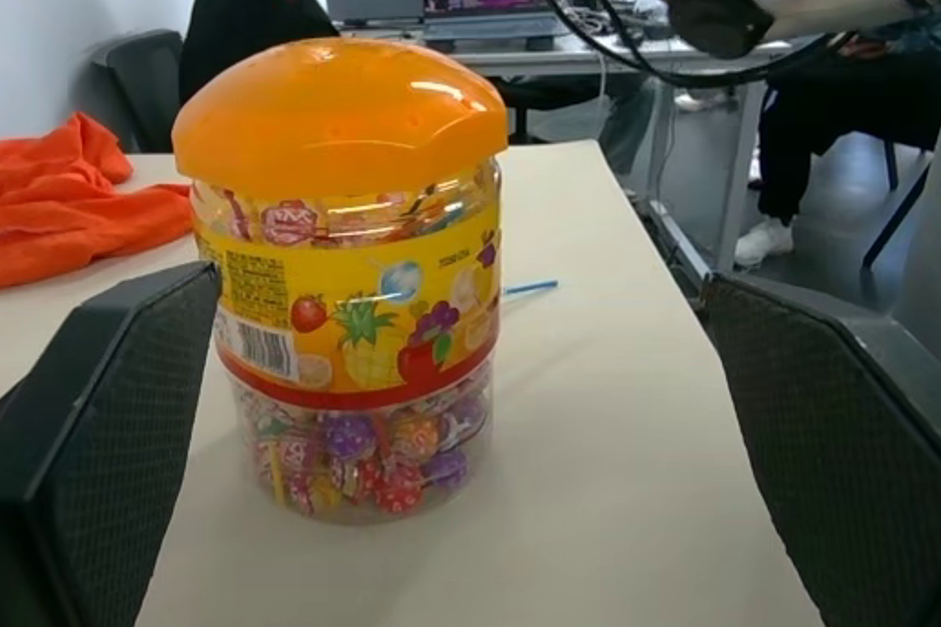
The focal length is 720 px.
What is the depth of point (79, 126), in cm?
75.7
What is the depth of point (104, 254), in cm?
62.2
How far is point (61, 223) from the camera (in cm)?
60.7
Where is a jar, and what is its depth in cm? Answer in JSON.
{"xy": [345, 298], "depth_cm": 26.4}
